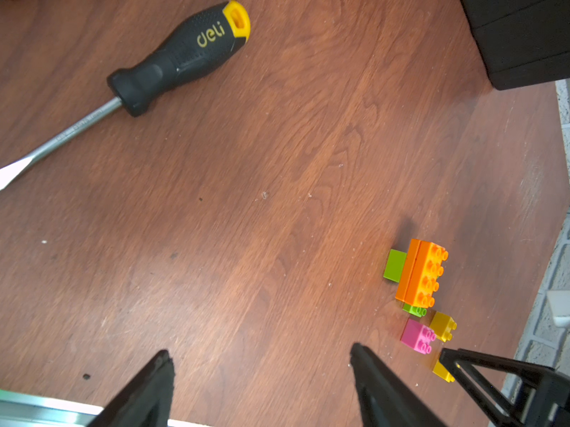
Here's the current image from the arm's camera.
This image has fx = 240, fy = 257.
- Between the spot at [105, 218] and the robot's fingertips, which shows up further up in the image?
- The spot at [105, 218] is further up in the image.
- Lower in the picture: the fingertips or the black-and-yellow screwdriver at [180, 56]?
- The fingertips are lower in the picture.
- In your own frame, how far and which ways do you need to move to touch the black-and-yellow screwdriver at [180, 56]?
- The move is 1.8 inches left, 4.0 inches up and 3.6 inches forward.
